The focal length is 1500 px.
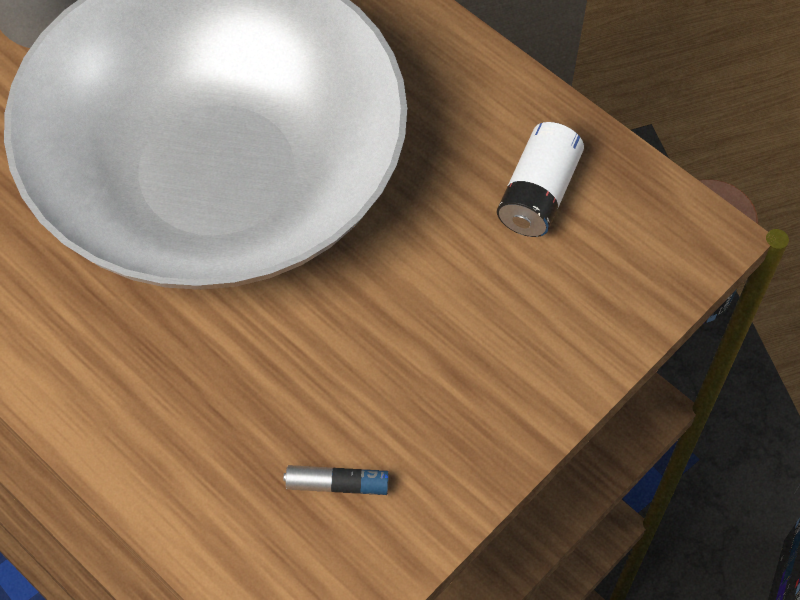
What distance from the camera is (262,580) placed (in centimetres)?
63.0

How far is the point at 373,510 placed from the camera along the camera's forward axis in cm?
64.6

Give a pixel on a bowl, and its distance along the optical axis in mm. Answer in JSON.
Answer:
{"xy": [204, 134], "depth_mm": 734}

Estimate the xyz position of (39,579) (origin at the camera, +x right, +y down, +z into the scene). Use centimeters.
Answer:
(-29.5, 22.9, 122.9)

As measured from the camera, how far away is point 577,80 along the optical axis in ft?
8.78

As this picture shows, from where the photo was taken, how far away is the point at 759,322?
2.44 m

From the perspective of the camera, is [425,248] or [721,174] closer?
[425,248]

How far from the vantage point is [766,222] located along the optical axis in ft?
8.32

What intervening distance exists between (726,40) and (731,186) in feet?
4.95

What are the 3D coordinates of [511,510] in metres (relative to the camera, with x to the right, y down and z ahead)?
(0.048, 0.091, 0.646)

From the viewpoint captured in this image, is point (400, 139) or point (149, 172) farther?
point (149, 172)

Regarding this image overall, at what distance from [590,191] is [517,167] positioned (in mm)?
41

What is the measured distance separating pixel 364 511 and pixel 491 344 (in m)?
0.10

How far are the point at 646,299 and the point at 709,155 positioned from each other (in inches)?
77.40

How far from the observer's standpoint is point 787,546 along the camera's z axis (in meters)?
1.23

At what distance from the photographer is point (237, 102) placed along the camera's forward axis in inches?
29.27

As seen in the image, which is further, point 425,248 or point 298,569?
point 425,248

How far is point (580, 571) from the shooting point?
1.03 meters
